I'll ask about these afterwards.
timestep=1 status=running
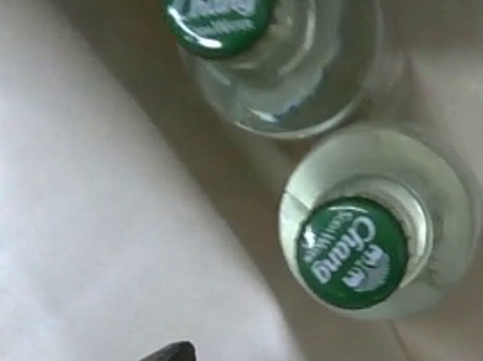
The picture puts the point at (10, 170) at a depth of 17.5cm.
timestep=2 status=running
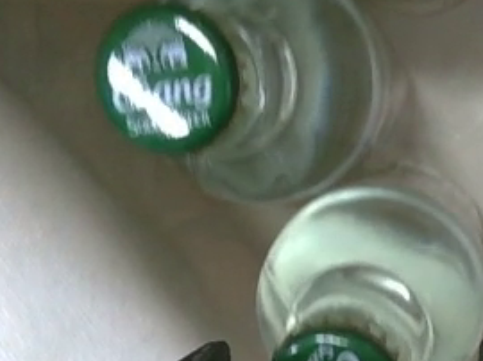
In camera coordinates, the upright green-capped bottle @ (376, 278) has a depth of 16.1cm.
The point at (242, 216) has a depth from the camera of 26.0cm.
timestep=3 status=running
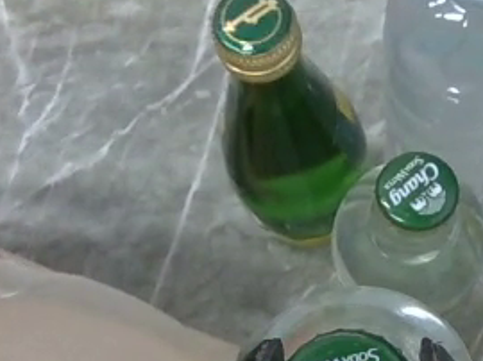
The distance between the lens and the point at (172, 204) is 42.1cm.
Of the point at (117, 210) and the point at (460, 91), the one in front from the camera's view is the point at (460, 91).
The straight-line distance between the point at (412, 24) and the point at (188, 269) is 20.9cm.
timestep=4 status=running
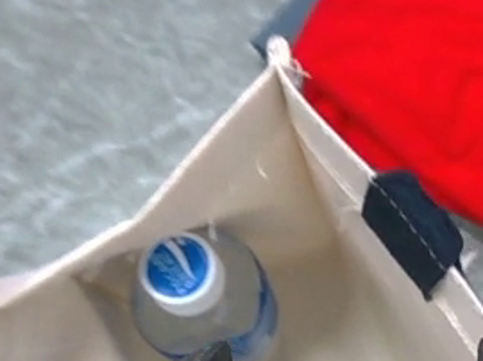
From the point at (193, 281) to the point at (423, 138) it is 24.8cm.
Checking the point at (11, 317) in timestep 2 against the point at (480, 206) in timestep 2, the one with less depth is the point at (11, 317) in timestep 2.
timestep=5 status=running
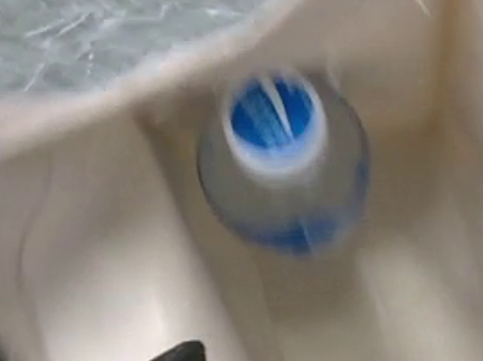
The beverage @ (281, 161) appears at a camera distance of 20.9cm.
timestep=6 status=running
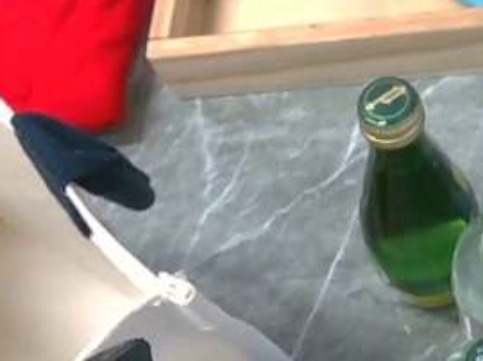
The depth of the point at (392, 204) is 33.7cm.
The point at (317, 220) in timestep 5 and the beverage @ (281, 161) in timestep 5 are 4.9cm apart.
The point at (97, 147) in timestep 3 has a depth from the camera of 44.1cm.
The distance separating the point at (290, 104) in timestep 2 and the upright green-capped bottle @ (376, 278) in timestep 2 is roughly 4.4cm.
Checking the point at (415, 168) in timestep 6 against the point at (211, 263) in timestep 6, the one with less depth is the point at (415, 168) in timestep 6.
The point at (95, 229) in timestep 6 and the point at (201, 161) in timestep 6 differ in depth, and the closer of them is the point at (95, 229) in timestep 6.
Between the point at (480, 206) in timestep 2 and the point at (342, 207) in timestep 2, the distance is 12.2cm.
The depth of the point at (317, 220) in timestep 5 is 25.1cm.
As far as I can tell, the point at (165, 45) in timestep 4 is 56.7cm from the camera.
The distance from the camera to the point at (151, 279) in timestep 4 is 27.9cm.
